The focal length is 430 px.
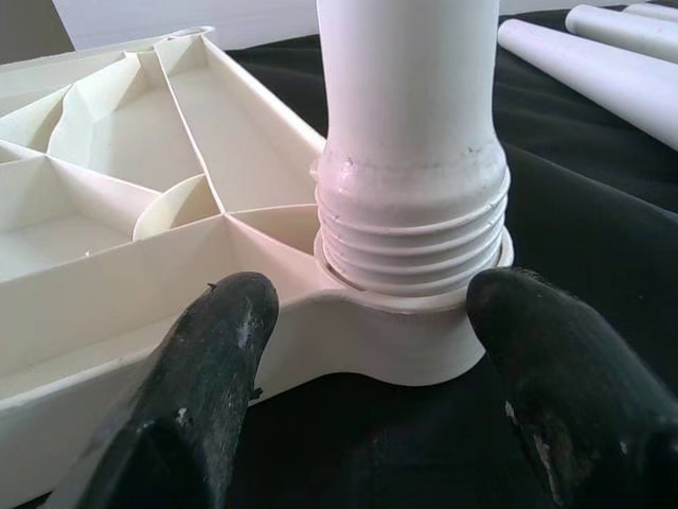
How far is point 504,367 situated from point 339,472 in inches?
1.99

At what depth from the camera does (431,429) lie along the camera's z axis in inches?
4.31

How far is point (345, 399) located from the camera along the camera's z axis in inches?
4.65

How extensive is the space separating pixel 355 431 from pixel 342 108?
0.080 m

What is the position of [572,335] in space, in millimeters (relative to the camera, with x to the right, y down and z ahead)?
(36, 14, 65)

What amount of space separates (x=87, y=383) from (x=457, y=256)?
8.1 cm

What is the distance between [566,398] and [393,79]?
0.195 feet

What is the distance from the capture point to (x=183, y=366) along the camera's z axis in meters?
0.062

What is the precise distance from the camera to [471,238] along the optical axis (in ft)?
0.303

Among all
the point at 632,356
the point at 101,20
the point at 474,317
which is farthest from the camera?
the point at 101,20

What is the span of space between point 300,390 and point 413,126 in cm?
7.9

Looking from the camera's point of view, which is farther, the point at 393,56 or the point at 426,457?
the point at 426,457

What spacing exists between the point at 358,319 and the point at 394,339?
0.034 feet

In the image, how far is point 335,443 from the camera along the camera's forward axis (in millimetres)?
109

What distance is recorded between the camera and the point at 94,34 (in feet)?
1.694

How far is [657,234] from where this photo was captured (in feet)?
0.492

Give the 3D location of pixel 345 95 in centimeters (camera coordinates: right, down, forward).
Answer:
(0.1, -3.0, 8.3)

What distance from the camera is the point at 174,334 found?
6.8 centimetres

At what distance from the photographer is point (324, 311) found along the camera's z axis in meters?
0.104

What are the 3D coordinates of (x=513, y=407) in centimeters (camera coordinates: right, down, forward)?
(3.2, 3.0, 7.9)

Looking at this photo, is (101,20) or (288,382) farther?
(101,20)

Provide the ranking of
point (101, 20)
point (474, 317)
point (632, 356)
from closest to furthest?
1. point (632, 356)
2. point (474, 317)
3. point (101, 20)

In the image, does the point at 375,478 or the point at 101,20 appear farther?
the point at 101,20
